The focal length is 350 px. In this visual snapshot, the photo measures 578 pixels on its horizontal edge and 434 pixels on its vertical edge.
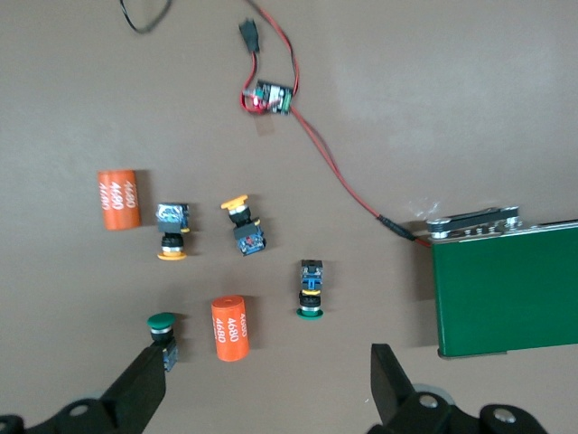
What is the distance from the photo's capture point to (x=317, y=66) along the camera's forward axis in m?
0.459

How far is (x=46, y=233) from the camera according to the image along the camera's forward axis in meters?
0.516

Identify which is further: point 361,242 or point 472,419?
point 361,242

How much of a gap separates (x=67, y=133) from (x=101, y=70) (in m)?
0.101

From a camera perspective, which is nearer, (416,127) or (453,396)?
(416,127)

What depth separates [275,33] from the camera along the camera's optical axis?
45.5 centimetres

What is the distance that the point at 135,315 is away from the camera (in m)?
0.531

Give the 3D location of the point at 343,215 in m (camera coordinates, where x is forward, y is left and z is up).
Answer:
(0.489, -0.072, 0.007)

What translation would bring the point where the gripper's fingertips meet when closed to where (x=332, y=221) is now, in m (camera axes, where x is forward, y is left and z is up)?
(0.327, -0.068, 0.061)

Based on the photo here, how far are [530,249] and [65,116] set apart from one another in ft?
2.077

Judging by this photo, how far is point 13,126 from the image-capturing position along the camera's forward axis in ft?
1.612

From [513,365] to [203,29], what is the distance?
2.119 feet

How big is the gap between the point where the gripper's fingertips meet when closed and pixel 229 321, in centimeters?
33.0

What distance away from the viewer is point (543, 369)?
1.676 feet

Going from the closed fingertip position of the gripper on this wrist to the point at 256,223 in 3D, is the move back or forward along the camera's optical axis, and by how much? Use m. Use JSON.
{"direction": "forward", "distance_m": 0.309}

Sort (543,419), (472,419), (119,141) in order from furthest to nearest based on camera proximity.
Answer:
(543,419), (119,141), (472,419)

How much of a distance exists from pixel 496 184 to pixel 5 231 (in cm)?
70.8

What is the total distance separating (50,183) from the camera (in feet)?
1.652

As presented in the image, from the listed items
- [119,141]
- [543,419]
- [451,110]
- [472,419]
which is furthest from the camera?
[543,419]

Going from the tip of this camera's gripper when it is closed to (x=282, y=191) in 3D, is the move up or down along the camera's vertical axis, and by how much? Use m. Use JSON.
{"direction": "up", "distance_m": 0.104}

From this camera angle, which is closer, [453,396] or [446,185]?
[446,185]

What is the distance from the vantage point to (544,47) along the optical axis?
0.441m

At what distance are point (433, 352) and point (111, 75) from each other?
0.603 meters

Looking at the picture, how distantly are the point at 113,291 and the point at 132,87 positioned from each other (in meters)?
0.298

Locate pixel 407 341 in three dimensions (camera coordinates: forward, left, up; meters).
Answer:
(0.514, -0.171, -0.177)

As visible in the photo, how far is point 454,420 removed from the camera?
0.099 meters

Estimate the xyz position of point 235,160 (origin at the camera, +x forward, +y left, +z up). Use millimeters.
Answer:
(485, 78, 84)
